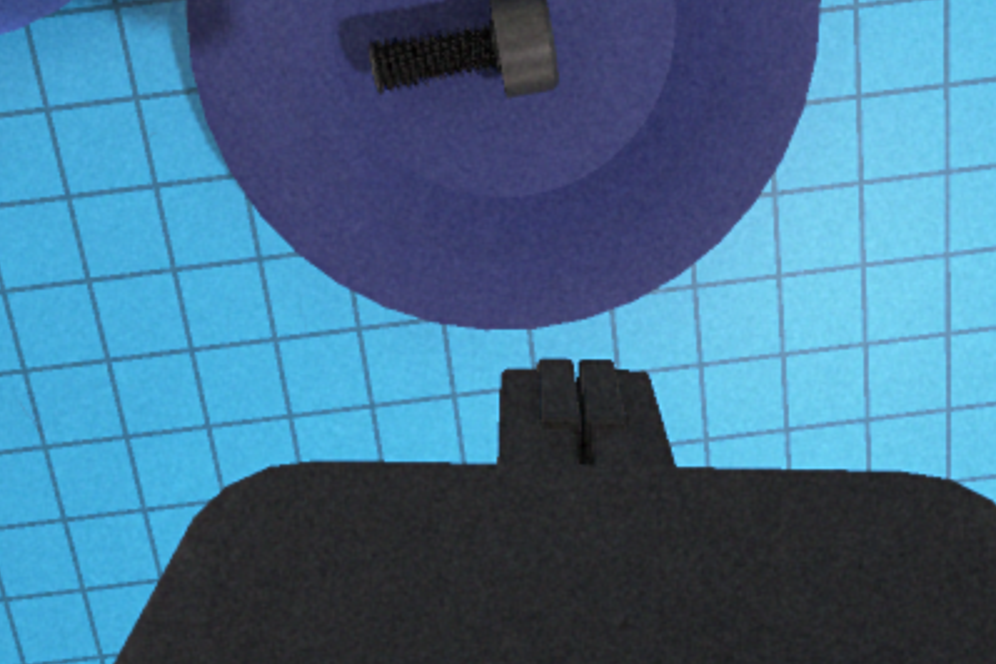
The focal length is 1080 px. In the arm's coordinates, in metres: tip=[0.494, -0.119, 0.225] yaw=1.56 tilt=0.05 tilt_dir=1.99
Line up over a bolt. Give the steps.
Bolt: pixel (500, 48)
Where the gripper would land: (519, 182)
Offset right in the image ≈ -0.006 m
Offset up in the image ≈ 0.044 m
Image right, in the arm's axes = (cos(yaw), sin(yaw)) = (cos(1.56), sin(1.56)) = (0.011, 1.000)
Image up, in the arm's axes = (-sin(yaw), cos(yaw)) = (-1.000, 0.011)
Move = offset right × image right + offset up × image up = -0.006 × (0.011, 1.000) + 0.044 × (-1.000, 0.011) = (-0.044, -0.006) m
Target = tip + move = (0.494, -0.119) + (-0.044, -0.006) = (0.450, -0.125) m
Distance to move = √((-0.044)² + (-0.006)²) = 0.044 m
Lined up before the move (within 0.02 m)? 0.044 ≥ 0.02, so no
